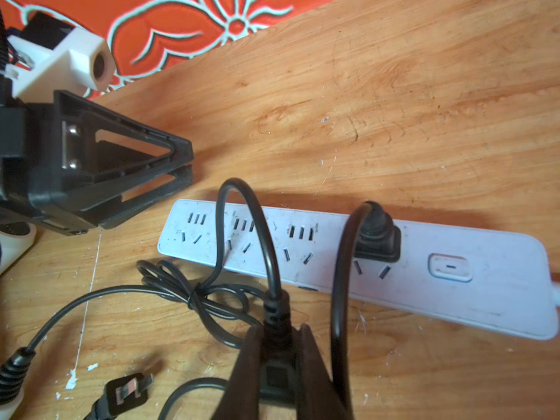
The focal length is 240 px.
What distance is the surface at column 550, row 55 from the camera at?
Its depth is about 17.3 centimeters.
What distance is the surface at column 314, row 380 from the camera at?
Its depth is about 6.2 centimeters.
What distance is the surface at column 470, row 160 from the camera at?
Its depth is about 16.2 centimeters.
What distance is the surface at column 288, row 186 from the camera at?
Its depth is about 20.0 centimeters.
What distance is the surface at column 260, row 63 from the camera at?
Its depth is about 28.3 centimeters.
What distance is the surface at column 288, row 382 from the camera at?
Its depth is about 8.0 centimeters.
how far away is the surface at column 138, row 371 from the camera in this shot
It's roughly 17.8 centimeters from the lens.
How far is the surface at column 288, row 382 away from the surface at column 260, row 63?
About 30.1 centimeters.
